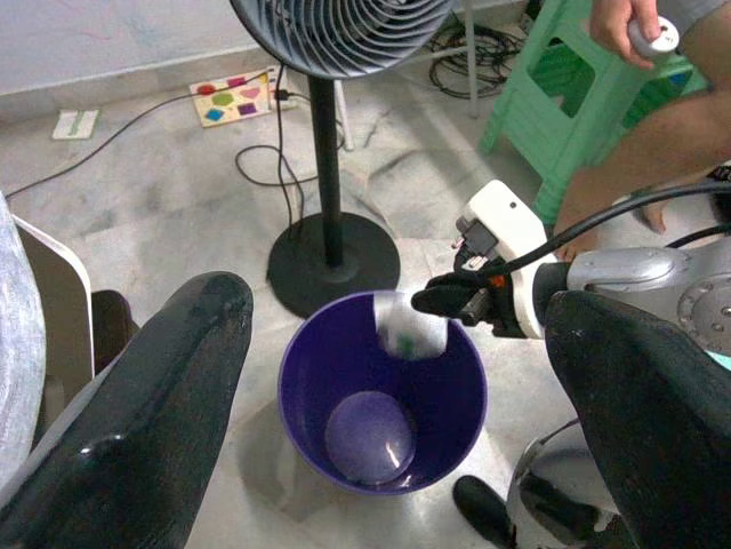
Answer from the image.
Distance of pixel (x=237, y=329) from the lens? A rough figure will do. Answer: 9 centimeters
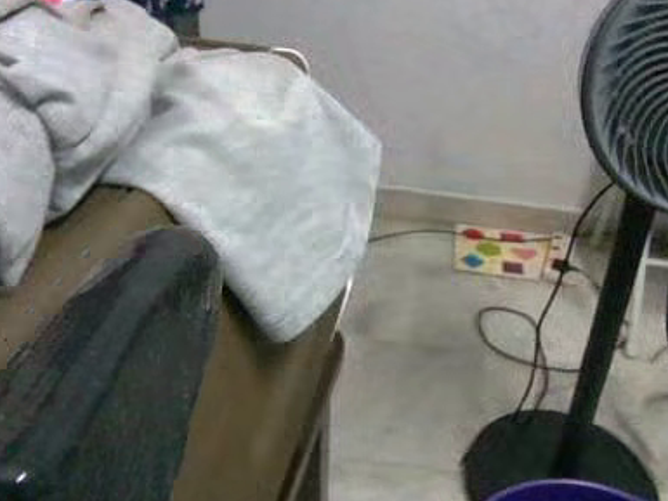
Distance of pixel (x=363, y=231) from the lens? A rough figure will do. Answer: 42 centimeters
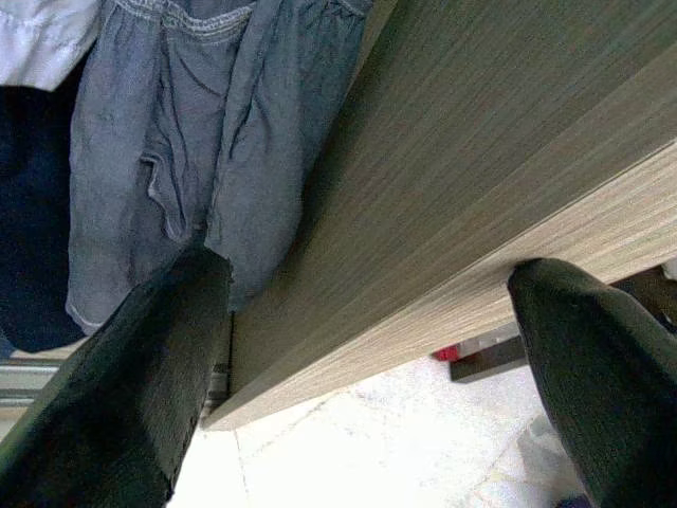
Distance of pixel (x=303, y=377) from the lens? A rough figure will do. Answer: 23 centimeters
